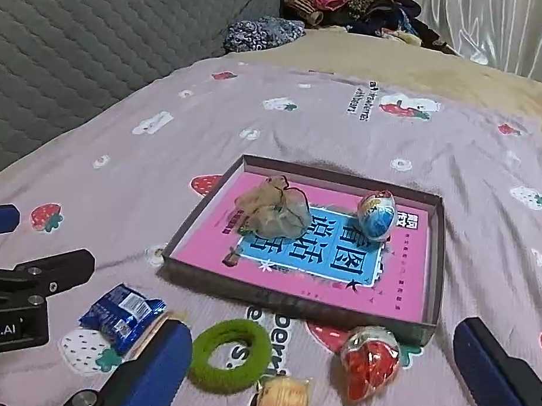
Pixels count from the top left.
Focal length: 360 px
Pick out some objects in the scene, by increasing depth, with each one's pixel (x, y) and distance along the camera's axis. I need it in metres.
1. green fuzzy ring: [209, 378], 0.278 m
2. red foil chocolate egg: [370, 356], 0.282 m
3. blue snack packet: [122, 314], 0.312 m
4. blue chocolate egg: [377, 212], 0.435 m

